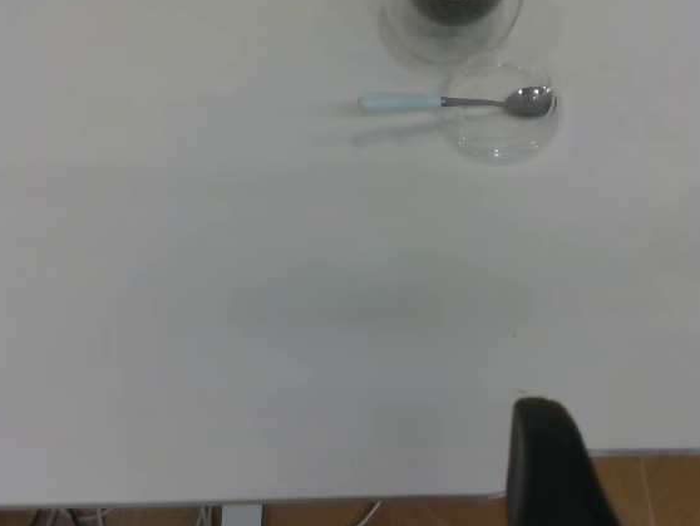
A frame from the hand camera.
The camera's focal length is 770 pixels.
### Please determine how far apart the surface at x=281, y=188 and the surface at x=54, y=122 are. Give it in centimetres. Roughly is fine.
18 cm

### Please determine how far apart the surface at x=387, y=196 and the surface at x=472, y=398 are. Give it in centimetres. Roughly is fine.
15 cm

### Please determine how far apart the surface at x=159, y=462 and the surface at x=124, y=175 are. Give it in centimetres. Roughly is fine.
21 cm

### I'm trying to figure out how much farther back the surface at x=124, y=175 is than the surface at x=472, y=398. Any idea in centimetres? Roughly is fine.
8 cm

